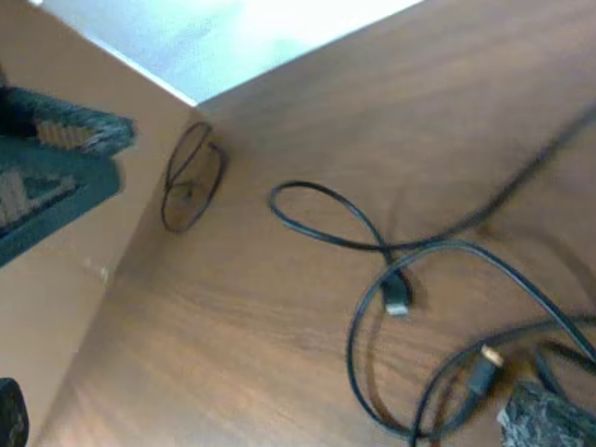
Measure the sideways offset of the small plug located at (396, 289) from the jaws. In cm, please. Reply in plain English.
The horizontal offset in the image from the tool tip to the small plug located at (396, 289) is 9.9 centimeters to the right.
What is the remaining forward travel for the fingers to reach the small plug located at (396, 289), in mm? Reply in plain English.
The approach depth from the fingertips to the small plug located at (396, 289) is about 259 millimeters.
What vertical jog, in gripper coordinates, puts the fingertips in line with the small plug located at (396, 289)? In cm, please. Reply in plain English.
The up/down move of the end effector in its own frame that lines it up with the small plug located at (396, 289) is 12.6 centimeters down.
